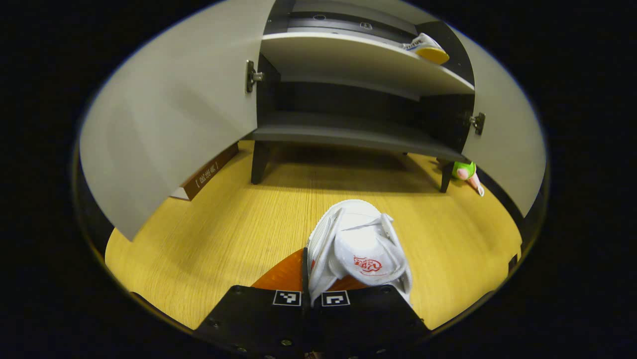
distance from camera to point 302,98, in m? 0.421 m
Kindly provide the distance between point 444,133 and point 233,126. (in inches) 18.9 in
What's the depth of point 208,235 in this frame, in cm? 19.2 cm
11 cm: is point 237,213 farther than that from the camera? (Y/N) Y
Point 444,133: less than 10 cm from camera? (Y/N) N
